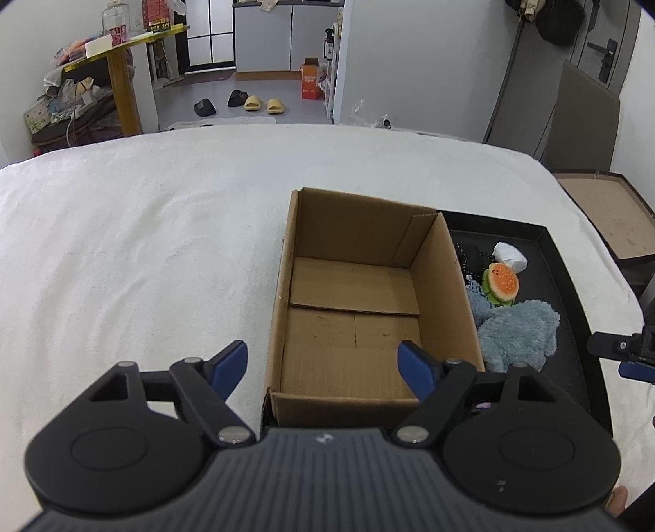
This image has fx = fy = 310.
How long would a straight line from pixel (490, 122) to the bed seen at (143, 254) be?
188.0 cm
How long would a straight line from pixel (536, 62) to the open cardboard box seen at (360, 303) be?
160.1 cm
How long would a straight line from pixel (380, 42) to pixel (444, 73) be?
38.5 cm
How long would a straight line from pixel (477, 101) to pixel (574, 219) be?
127.7 cm
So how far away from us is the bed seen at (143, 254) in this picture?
37.7 cm
